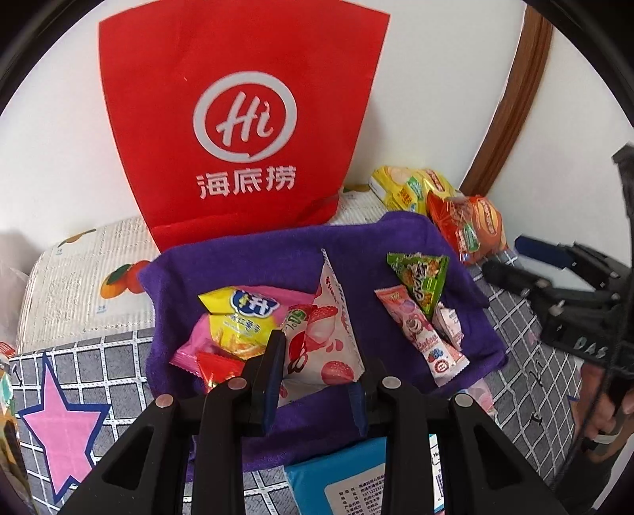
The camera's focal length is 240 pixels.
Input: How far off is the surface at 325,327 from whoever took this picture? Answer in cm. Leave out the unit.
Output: 10.7
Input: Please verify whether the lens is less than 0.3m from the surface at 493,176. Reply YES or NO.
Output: NO.
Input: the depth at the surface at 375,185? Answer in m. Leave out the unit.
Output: 0.376
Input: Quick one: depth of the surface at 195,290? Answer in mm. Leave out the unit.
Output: 221
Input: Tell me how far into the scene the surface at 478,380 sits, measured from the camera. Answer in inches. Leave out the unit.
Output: 7.4
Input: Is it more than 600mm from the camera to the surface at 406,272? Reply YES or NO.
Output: NO.
